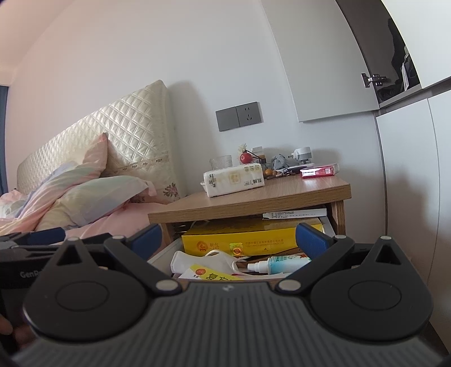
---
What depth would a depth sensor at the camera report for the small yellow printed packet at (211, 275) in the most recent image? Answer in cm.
27.2
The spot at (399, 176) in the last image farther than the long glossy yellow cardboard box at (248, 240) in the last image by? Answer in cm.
17.9
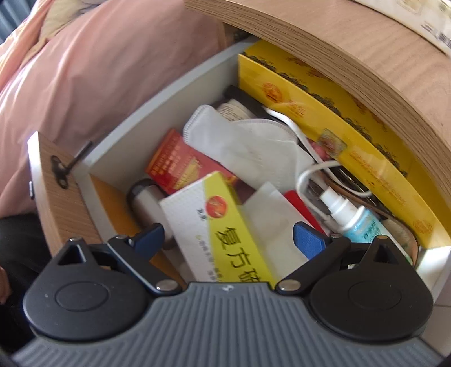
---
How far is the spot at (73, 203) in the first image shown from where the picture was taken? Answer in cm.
44.7
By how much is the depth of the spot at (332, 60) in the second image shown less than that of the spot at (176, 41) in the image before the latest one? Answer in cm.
71.8
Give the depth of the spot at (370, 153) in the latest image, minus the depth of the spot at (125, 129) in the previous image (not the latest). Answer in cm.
-63.7
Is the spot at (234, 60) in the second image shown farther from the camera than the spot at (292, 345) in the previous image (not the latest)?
yes
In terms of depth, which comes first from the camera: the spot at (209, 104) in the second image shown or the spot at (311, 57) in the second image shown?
spot at (311, 57) in the second image shown
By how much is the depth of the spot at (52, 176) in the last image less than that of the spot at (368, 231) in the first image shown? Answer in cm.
59.1
